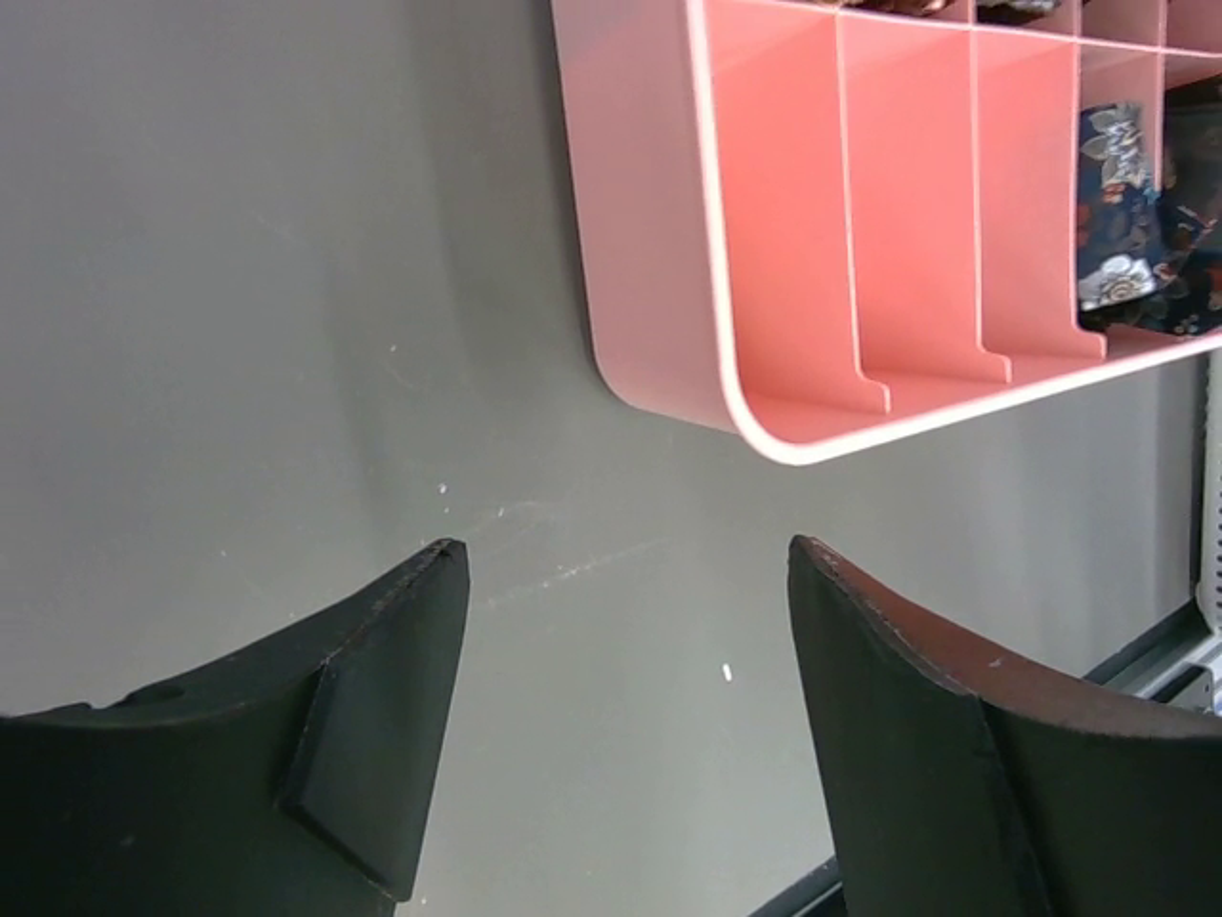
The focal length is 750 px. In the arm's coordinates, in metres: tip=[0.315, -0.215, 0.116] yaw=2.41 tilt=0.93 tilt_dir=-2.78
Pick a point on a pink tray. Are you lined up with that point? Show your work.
Pink tray: at (825, 199)
Going straight down, the gripper lands at: (459, 498)
Offset right in the image ≈ 0.091 m
Offset up in the image ≈ 0.090 m
Image right, in the arm's axes = (cos(yaw), sin(yaw)) = (cos(2.41), sin(2.41)) = (-0.744, 0.668)
Image up, in the arm's axes = (-sin(yaw), cos(yaw)) = (-0.668, -0.744)
Move = offset right * image right + offset up * image up = 0.091 * (-0.744, 0.668) + 0.090 * (-0.668, -0.744) = (-0.128, -0.006) m
Goal = tip + move = (0.315, -0.215) + (-0.128, -0.006) = (0.187, -0.221) m
Length of the move = sqrt((-0.128)^2 + (-0.006)^2) = 0.128 m
Lined up (within 0.02 m)? 0.128 >= 0.02, so no
